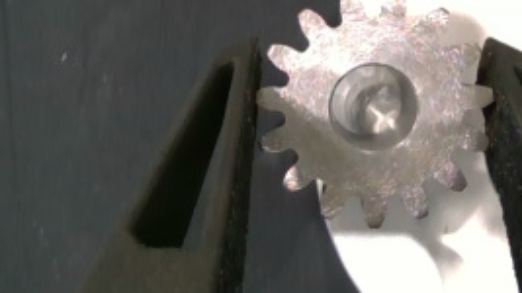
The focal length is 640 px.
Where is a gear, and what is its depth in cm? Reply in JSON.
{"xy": [382, 98], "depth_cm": 11.6}
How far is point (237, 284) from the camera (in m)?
0.086
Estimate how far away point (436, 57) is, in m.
0.110
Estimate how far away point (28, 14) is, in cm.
17.3
